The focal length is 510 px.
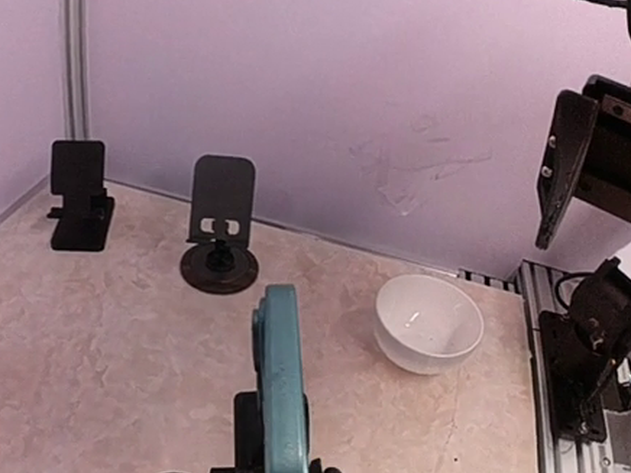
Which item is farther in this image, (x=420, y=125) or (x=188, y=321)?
(x=420, y=125)

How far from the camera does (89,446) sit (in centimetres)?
38.8

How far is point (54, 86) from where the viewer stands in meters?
0.684

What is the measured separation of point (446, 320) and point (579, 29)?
39.3 cm

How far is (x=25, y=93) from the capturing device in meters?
0.622

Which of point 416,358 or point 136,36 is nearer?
point 416,358

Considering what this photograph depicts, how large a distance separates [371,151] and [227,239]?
0.821ft

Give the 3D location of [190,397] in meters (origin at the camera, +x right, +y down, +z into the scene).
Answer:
(-0.116, 0.152, 0.456)

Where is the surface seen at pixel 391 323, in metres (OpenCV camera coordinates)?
(0.081, 0.092, 0.534)

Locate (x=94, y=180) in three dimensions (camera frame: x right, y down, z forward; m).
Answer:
(-0.266, -0.069, 0.577)

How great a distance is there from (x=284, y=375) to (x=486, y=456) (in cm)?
43.8

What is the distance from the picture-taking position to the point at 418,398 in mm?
501

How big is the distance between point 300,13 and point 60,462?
572mm

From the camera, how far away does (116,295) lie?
54.1 centimetres

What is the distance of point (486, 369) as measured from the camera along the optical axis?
0.546m

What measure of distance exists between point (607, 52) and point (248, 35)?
470 mm

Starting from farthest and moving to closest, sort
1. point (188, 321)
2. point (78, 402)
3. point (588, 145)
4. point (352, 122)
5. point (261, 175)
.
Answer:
point (261, 175)
point (352, 122)
point (188, 321)
point (78, 402)
point (588, 145)

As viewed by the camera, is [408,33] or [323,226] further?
[323,226]

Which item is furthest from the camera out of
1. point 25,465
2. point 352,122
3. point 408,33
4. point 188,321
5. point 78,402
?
point 352,122

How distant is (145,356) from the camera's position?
483mm

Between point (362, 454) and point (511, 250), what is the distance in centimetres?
42.5

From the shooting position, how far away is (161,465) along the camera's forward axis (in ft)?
1.287

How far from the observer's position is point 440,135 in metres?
0.665
